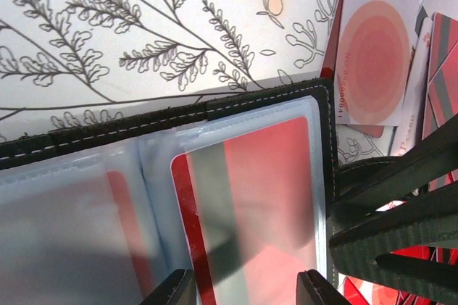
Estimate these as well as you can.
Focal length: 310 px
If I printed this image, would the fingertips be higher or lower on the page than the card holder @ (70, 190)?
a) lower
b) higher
a)
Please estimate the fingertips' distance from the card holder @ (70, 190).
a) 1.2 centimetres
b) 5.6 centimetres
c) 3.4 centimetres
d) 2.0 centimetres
b)
